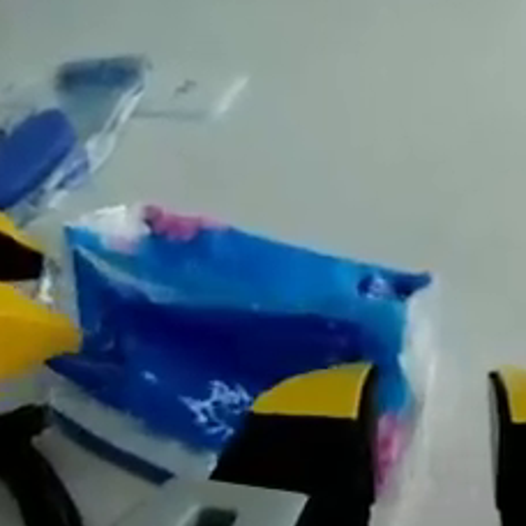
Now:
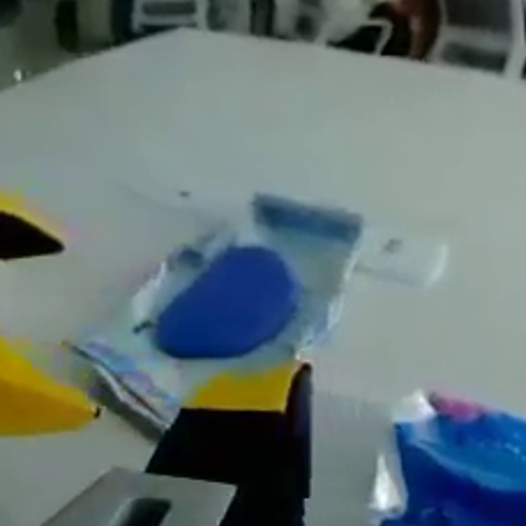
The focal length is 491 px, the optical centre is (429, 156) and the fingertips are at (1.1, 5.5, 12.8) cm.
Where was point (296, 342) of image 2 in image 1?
[51, 183]
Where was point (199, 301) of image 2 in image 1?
out of view
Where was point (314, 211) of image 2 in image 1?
[104, 63]
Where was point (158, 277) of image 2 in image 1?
out of view
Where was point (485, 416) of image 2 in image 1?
[204, 231]
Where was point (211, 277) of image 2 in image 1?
[5, 147]
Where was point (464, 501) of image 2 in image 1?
[146, 328]
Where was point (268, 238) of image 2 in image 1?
[62, 101]
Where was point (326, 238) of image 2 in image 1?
[109, 87]
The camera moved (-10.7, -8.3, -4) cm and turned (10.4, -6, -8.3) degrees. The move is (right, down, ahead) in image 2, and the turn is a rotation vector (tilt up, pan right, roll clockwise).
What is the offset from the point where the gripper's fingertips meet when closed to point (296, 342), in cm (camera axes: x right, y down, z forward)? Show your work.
In image 1: (51, 183)
Lens distortion: too large to triangulate
Estimated depth ≈ 26.5 cm
Right of the camera ≈ -7.8 cm
Down from the camera ≈ 10.9 cm
Offset = (right, down, depth) - fingertips = (-7.8, 10.9, 26.5) - (1.1, 5.5, 12.8) = (-8.9, 5.4, 13.7) cm
Would the fingertips close on that exact spot? no
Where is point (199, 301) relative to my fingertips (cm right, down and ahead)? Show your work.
In image 1: out of view, so can't triangulate
Estimated depth ≈ 28.2 cm
Right of the camera ≈ -14.8 cm
Down from the camera ≈ 9.4 cm
Offset = (right, down, depth) - fingertips = (-14.8, 9.4, 28.2) - (1.1, 5.5, 12.8) = (-15.9, 3.9, 15.4) cm
Would the fingertips close on that exact spot? no
